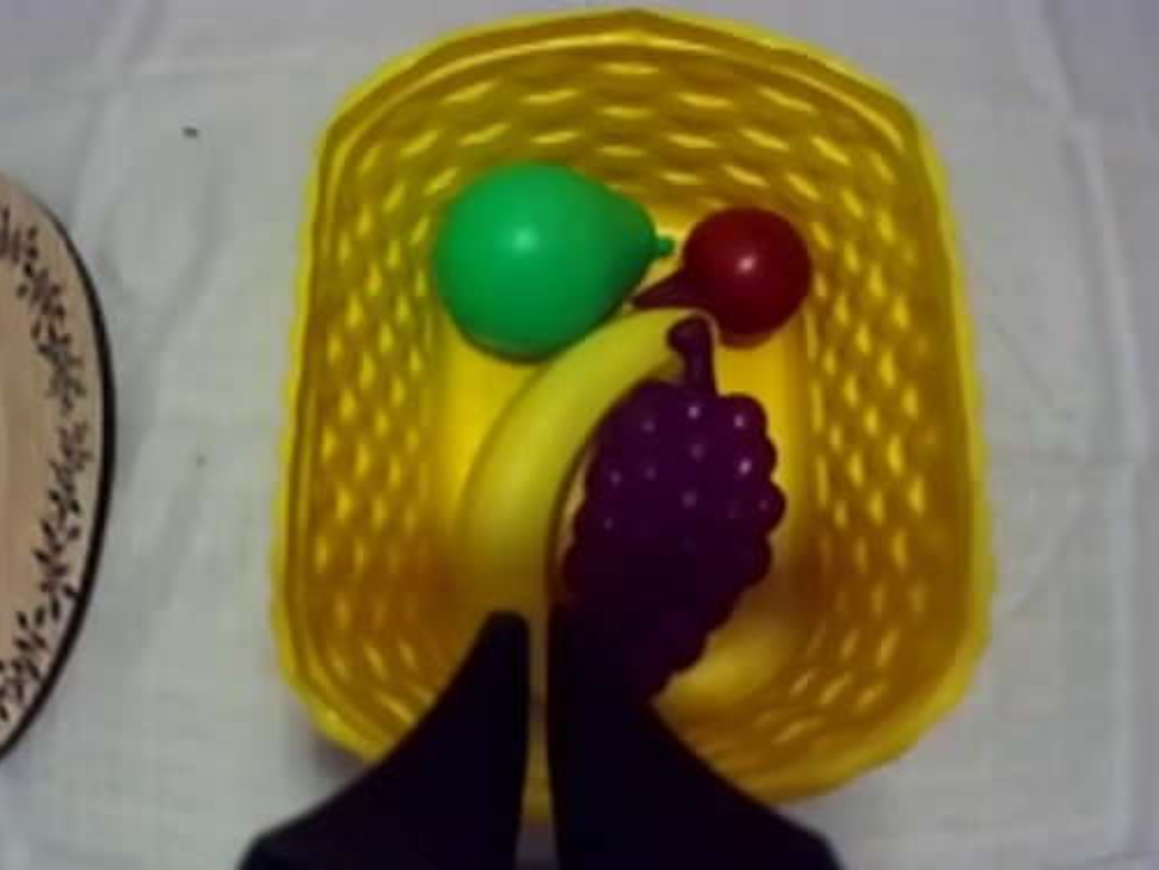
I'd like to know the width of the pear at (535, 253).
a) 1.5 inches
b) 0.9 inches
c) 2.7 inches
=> c
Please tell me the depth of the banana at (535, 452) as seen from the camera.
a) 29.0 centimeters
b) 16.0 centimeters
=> a
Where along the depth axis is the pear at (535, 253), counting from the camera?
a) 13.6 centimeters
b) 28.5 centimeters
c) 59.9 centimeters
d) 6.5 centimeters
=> b
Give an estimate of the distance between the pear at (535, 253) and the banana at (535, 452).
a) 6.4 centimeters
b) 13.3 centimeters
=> a
